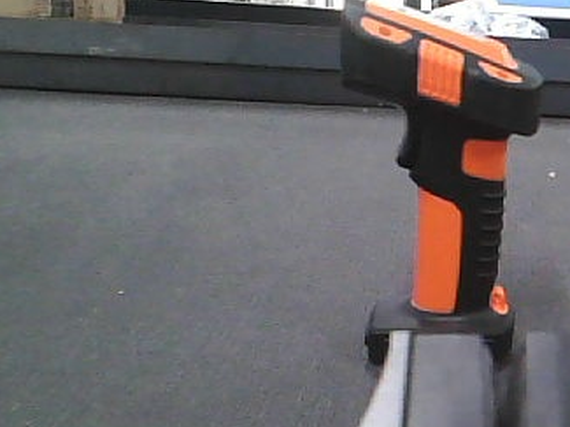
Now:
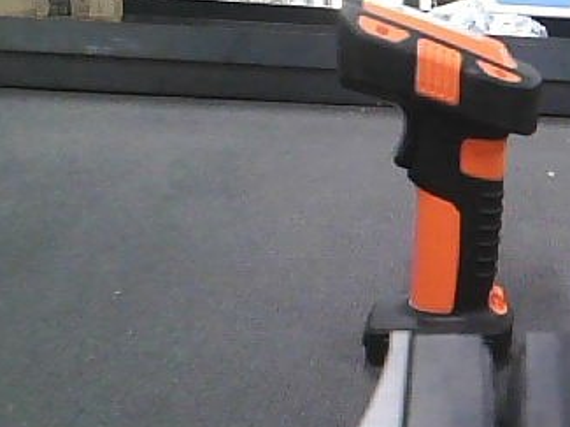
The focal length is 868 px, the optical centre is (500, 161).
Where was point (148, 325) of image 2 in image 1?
[151, 325]
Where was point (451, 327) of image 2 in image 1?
[452, 327]
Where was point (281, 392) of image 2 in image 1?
[283, 392]
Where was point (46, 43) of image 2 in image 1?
[48, 44]
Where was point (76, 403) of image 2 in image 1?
[79, 402]
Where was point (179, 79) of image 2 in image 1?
[181, 80]
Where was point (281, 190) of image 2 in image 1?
[283, 191]
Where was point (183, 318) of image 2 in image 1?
[185, 318]
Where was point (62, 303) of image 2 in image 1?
[65, 303]
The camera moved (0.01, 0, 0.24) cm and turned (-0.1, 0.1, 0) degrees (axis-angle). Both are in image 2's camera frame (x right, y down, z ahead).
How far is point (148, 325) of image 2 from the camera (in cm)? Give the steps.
Same point in image 1: (151, 325)
Lens distortion: small
With the camera's turn undone = (151, 325) rotated by (0.1, -0.1, 0) degrees = (149, 324)
Shift in x = 149 - 148 = 1 px, too small to triangulate
Estimated depth ~ 47.9 cm
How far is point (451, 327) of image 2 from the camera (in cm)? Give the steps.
Same point in image 1: (452, 327)
Lens distortion: small
With the camera's turn undone = (452, 327) rotated by (0.1, -0.1, 0) degrees = (450, 325)
Shift in y = 325 - 327 = -2 px, too small to triangulate
Estimated depth ~ 45.3 cm
